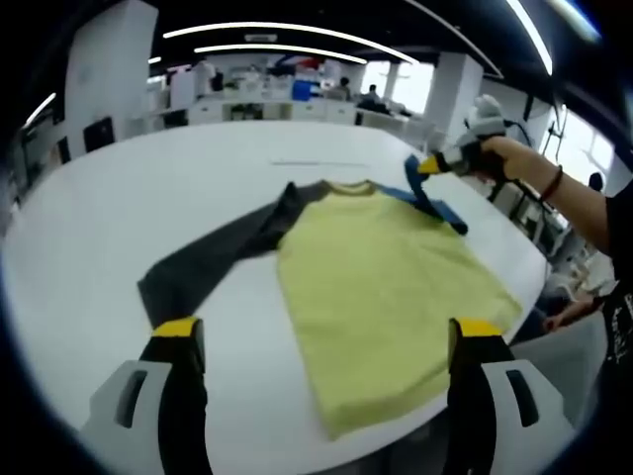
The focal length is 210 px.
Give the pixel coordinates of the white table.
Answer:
(119, 208)

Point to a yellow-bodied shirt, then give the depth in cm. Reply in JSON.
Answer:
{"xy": [381, 292], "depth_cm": 24.4}

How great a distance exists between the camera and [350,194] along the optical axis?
16.43 inches

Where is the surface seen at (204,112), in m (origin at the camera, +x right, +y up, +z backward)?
(-1.255, 1.250, -1.665)

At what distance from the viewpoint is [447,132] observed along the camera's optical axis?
3.35 m

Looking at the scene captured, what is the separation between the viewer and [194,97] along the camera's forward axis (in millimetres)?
1590

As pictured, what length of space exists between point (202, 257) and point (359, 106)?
2.91m

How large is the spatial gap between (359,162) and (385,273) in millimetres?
425

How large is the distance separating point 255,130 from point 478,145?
794 mm

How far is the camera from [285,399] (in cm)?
13.8

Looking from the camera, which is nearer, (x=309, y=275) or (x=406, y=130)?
(x=309, y=275)

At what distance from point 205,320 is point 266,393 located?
9.8 cm

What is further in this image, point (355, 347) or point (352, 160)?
point (352, 160)

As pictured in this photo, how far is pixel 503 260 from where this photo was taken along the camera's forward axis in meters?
0.34

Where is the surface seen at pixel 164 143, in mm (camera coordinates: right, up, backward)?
(-620, 342, -585)

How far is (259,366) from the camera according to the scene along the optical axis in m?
0.16

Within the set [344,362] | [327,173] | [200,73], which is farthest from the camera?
[200,73]

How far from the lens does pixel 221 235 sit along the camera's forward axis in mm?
270

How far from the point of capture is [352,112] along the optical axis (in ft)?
7.47
